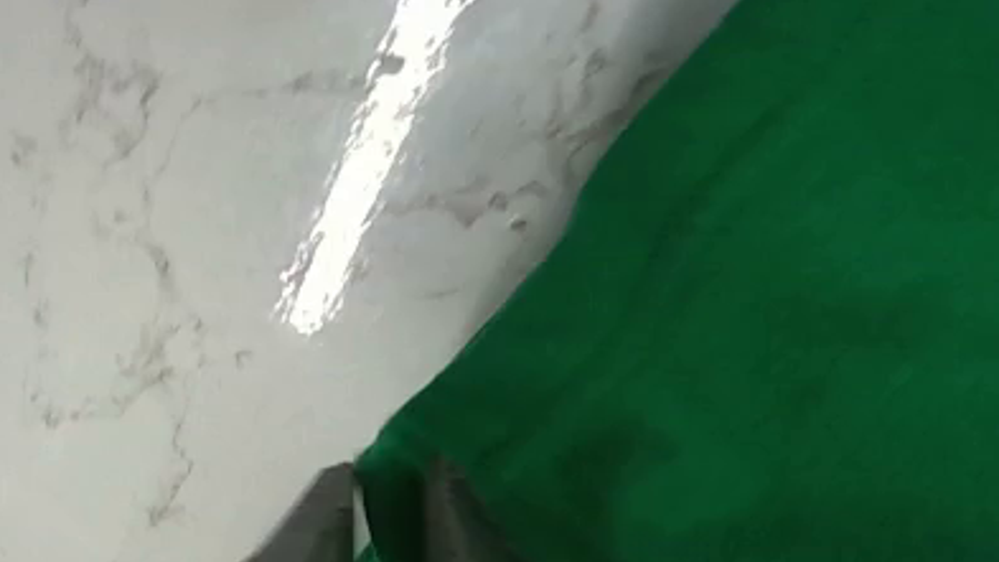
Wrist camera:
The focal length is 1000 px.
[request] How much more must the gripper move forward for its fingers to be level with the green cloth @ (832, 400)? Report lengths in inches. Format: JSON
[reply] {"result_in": 0.8}
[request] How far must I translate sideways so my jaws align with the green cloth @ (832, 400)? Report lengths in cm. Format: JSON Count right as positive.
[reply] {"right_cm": 7.5}
